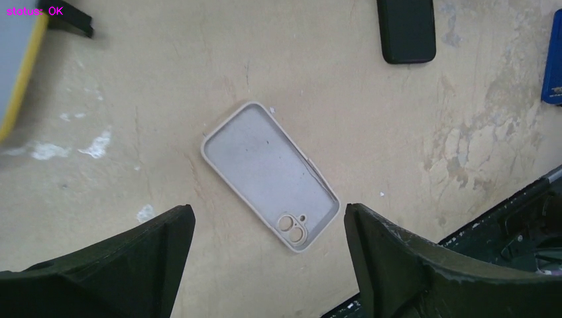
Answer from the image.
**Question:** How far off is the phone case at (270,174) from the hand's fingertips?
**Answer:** 6 inches, roughly.

